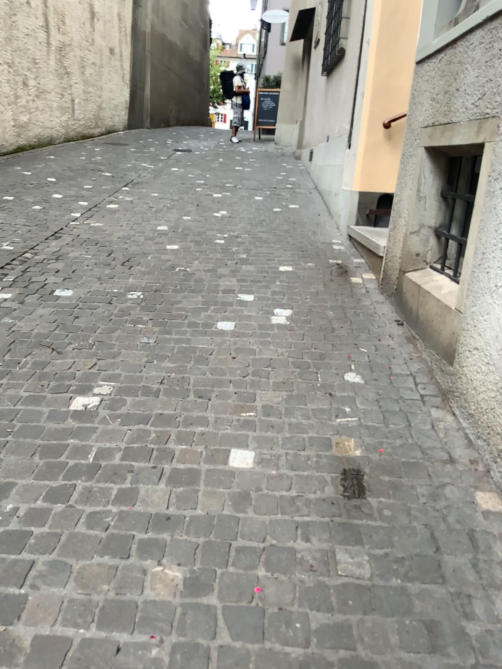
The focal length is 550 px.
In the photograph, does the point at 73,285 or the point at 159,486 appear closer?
the point at 159,486

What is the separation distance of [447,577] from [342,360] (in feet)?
4.32

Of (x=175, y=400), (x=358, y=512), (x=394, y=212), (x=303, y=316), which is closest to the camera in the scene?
(x=358, y=512)

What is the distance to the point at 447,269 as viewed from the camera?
2738mm

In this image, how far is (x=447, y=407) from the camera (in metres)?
2.34

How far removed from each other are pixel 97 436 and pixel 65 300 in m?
1.50

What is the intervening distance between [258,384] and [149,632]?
4.23ft

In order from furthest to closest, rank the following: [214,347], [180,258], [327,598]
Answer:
[180,258], [214,347], [327,598]

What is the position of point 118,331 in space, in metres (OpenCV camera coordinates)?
(-0.71, 0.03, 2.94)

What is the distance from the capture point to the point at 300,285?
3.75 meters

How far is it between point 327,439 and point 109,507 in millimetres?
836

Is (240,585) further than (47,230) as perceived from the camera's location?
No

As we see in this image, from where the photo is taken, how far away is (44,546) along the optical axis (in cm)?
157

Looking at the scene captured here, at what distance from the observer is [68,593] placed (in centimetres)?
142

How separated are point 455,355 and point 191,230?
3.16m

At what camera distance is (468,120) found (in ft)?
7.81

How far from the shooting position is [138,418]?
220 centimetres

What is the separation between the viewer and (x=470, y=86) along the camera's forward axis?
93.7 inches

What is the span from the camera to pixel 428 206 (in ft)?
9.94

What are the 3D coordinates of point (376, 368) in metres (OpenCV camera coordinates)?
(0.61, 0.20, 2.66)

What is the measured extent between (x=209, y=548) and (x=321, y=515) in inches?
14.7

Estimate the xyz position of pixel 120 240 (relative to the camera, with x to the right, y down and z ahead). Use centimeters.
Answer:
(-108, -73, 462)

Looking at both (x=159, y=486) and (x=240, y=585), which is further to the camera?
(x=159, y=486)
